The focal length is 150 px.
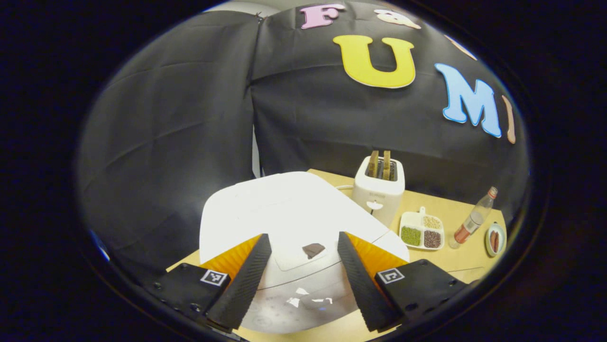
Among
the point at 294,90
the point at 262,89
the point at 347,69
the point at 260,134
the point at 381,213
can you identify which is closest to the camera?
the point at 381,213

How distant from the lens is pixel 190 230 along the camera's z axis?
59.9cm

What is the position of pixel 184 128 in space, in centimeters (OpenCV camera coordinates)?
(-53.9, -23.3, 49.7)

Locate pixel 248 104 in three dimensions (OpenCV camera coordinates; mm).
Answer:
(-325, -453, 756)

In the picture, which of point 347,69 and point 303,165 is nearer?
point 347,69

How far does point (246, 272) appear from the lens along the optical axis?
0.08m

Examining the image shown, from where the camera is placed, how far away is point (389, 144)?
541mm

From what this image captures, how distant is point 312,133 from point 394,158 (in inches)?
15.69

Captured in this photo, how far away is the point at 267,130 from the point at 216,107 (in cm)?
33.6

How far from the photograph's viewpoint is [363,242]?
12.2 centimetres

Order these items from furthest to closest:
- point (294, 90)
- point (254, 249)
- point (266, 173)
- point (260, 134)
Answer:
1. point (266, 173)
2. point (260, 134)
3. point (294, 90)
4. point (254, 249)

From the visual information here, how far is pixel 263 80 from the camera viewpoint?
25.96 inches

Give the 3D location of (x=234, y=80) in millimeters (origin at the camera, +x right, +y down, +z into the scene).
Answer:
(-386, -578, 622)

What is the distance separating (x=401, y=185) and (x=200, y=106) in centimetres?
86.3

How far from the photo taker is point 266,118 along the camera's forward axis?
30.96 inches

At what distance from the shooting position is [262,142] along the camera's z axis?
89.7 centimetres

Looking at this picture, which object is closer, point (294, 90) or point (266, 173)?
point (294, 90)

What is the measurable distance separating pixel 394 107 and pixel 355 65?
25.1 cm

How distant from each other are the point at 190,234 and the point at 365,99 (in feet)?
3.72

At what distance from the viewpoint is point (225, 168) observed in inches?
29.75

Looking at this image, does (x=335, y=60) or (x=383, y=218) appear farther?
(x=335, y=60)

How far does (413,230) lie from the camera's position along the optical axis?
34.6 cm

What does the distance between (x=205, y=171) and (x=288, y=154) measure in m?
0.47
